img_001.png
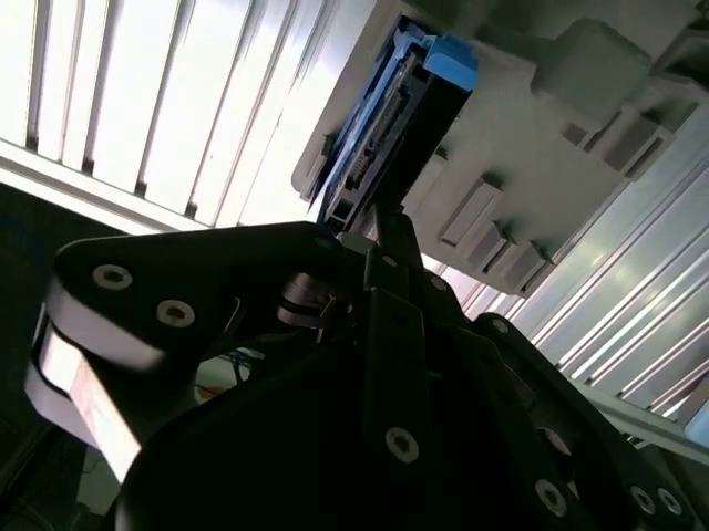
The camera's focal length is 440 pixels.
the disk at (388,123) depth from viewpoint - 14.8 cm.
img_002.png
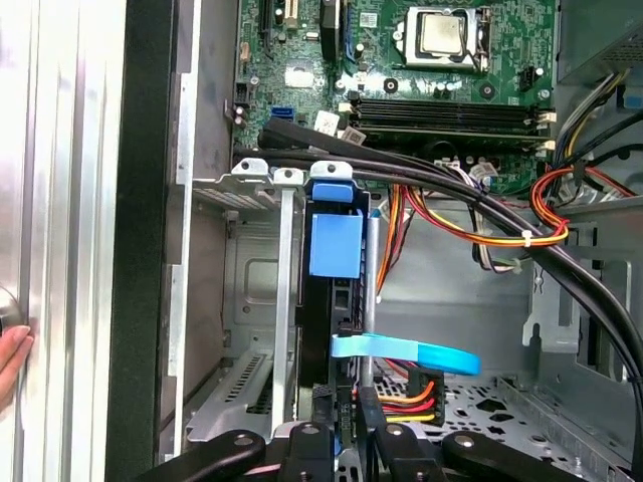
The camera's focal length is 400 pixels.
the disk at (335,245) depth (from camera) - 16.5 cm.
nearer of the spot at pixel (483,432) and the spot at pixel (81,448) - The spot at pixel (483,432).
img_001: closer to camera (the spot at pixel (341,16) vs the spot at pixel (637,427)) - The spot at pixel (341,16).
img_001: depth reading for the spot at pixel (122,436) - 6.7 cm.
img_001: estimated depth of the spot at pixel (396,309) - 9.9 cm.
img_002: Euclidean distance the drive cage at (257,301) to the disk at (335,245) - 16.9 cm.
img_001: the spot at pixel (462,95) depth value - 14.1 cm.
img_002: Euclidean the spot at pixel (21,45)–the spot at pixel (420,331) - 40.6 cm.
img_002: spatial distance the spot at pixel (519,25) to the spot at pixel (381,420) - 32.2 cm.
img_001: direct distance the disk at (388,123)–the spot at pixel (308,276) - 6.9 cm.
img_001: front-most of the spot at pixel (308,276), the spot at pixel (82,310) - The spot at pixel (82,310).
